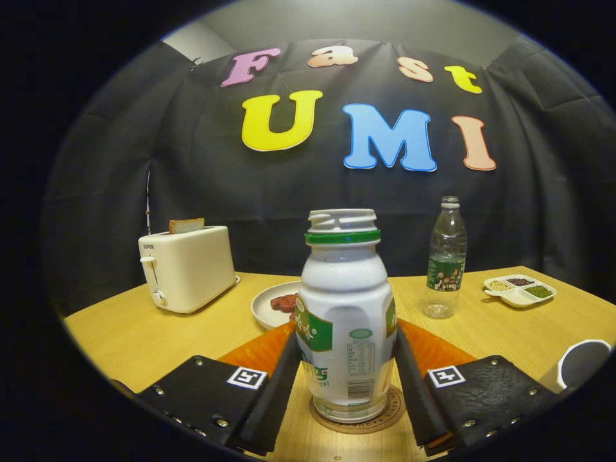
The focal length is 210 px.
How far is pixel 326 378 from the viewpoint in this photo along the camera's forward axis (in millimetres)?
90

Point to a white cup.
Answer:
[583, 363]

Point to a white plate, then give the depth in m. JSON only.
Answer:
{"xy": [264, 307], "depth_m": 0.332}

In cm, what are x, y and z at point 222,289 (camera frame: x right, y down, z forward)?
(-19.6, 14.2, 42.5)

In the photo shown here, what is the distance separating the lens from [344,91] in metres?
0.651

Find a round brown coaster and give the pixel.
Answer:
(390, 414)

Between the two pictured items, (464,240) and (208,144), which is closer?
(464,240)

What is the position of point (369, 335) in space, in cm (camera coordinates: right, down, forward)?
(2.7, 5.7, 8.4)

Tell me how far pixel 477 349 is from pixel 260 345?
26.9 centimetres

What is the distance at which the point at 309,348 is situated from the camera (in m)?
0.094

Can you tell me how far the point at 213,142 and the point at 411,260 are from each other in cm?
90.4

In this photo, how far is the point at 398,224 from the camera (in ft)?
2.157

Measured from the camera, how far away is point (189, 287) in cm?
32.2

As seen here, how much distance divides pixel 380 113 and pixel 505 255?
822mm

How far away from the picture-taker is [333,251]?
92 mm

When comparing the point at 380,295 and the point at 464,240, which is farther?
the point at 464,240

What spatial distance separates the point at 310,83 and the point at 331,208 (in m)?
0.632

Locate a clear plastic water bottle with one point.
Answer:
[446,260]

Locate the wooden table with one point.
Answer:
(127,333)

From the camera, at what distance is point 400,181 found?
0.644 meters

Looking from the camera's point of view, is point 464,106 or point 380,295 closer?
point 380,295

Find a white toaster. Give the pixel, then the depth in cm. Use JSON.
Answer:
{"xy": [188, 268], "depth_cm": 32.5}

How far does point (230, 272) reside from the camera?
465 millimetres
